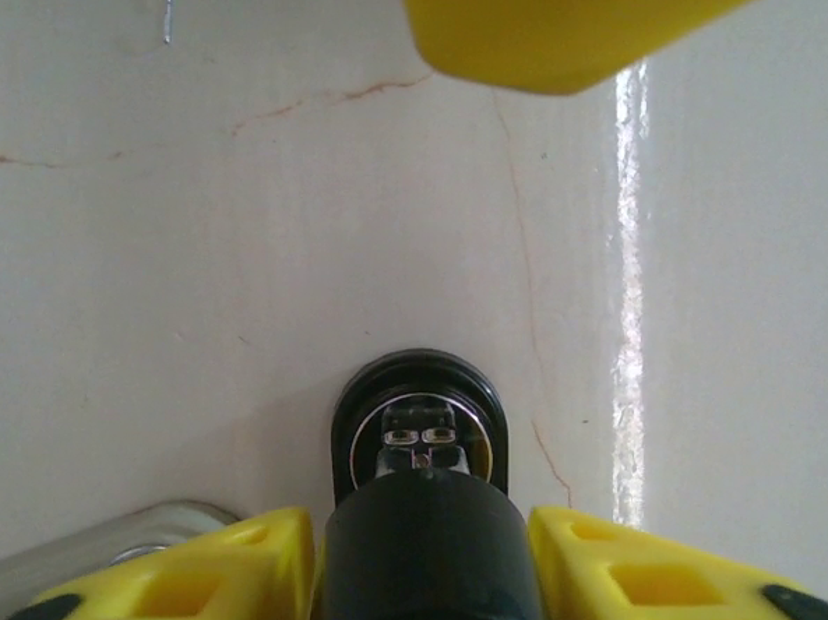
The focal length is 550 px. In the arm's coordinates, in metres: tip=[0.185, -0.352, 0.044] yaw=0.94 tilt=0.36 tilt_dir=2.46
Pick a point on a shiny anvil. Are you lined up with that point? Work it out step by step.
Shiny anvil: at (416, 429)
Spot straight below the gripper: (417, 477)
Offset right in the picture ≈ -0.001 m
Offset up in the picture ≈ 0.014 m
Picture right, in the arm's axes = (cos(yaw), sin(yaw)) = (cos(0.94), sin(0.94)) = (0.590, 0.808)
Picture up, in the arm's axes = (-sin(yaw), cos(yaw)) = (-0.808, 0.590)
Move = offset right × picture right + offset up × picture up = -0.001 × (0.590, 0.808) + 0.014 × (-0.808, 0.590) = (-0.012, 0.007) m
Goal = tip + move = (0.185, -0.352) + (-0.012, 0.007) = (0.173, -0.345) m
Distance to move = √((-0.012)² + 0.007²) = 0.014 m
Lined up (within 0.02 m)? 0.014 < 0.02, so yes
